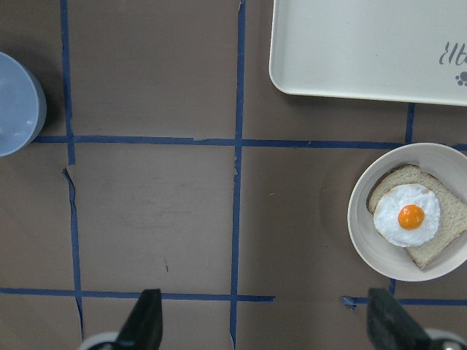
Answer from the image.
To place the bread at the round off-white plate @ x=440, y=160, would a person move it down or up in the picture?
up

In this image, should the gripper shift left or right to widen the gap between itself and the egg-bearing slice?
left

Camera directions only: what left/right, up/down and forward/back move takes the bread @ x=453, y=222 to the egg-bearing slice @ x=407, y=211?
left 7.2 centimeters, up 1.6 centimeters, back 1.2 centimeters

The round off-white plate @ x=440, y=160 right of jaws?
yes

